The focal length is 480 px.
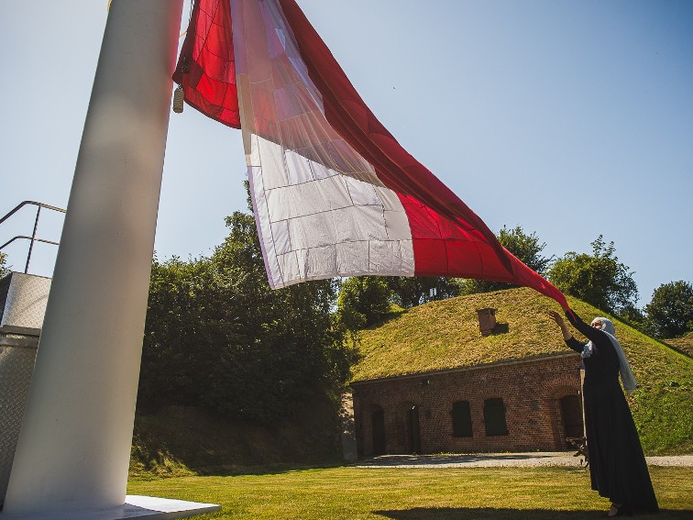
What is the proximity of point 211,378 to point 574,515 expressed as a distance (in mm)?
19451

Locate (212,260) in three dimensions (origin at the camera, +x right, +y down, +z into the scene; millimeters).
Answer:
(-7309, 53, 26411)

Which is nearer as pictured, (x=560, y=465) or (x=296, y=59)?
(x=296, y=59)

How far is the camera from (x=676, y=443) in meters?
13.7

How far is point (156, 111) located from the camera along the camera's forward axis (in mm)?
3766

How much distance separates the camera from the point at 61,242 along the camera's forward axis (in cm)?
332

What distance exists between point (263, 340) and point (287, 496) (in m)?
16.7

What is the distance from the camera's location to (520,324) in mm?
20832

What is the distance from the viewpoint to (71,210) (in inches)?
132

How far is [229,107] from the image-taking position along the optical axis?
537 cm

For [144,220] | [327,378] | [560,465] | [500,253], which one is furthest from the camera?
[327,378]

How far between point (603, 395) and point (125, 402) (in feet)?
12.7

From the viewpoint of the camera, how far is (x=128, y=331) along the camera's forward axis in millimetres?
3265

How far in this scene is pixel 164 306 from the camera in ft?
73.0

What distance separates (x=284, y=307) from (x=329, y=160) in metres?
19.3

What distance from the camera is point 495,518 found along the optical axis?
352 centimetres

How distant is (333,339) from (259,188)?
20.1 m

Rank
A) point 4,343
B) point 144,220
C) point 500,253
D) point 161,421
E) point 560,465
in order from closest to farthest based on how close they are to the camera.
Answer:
1. point 144,220
2. point 4,343
3. point 500,253
4. point 560,465
5. point 161,421

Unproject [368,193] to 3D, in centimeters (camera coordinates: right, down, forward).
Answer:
(23, -70, 510)

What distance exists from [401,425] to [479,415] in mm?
4133

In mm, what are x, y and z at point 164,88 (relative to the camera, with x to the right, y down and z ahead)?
(-1451, -1368, 3879)

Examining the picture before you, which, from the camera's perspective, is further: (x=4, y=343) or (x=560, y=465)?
(x=560, y=465)
